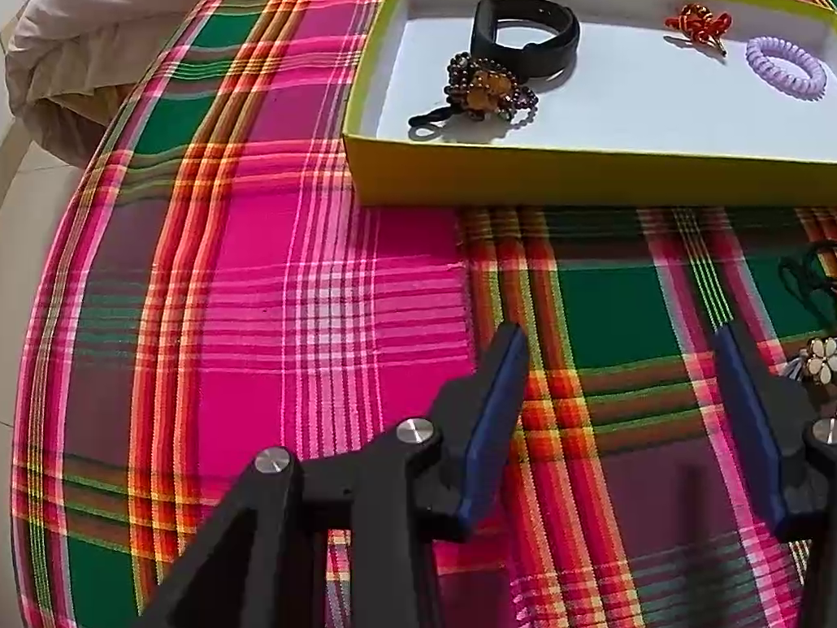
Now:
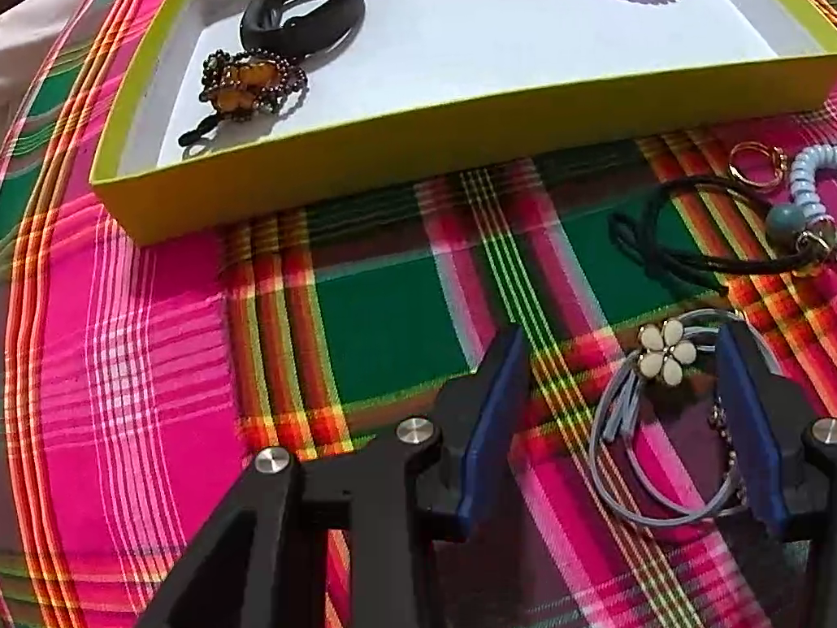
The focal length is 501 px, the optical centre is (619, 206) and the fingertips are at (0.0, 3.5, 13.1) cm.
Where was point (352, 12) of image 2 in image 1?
[572, 50]
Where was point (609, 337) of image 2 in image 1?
[777, 346]
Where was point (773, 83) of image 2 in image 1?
out of view
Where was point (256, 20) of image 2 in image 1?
[488, 33]
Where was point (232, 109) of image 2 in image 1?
[478, 108]
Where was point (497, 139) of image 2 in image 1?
[698, 189]
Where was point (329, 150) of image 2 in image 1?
[570, 167]
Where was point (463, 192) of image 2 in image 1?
[675, 223]
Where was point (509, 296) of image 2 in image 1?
[710, 306]
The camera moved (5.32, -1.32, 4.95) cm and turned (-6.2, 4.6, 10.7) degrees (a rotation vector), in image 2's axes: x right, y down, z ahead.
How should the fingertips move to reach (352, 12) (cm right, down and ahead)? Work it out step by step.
Match in image 1: (572, 50)
Lens distortion: too large to triangulate
Depth ≈ 17.7 cm
Right of the camera ≈ -11.2 cm
Down from the camera ≈ -8.1 cm
From the fingertips = (right, down, depth) − fingertips = (-11.2, -8.1, 17.7) − (0.0, 3.5, 13.1) = (-11.2, -11.6, 4.6) cm
Between the fingers? no
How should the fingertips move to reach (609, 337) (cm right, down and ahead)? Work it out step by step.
Match in image 1: (777, 346)
Lens distortion: too large to triangulate
Depth ≈ 13.2 cm
Right of the camera = (x − centre x) × depth ÷ focal length = (609 − 619) × 13.2 ÷ 501 = -0.3 cm
Down from the camera = (y − centre y) × depth ÷ focal length = (337 − 206) × 13.2 ÷ 501 = 3.5 cm
From the fingertips = (right, down, depth) − fingertips = (-0.3, 3.5, 13.2) − (0.0, 3.5, 13.1) = (-0.3, 0.0, 0.1) cm
Between the fingers? yes
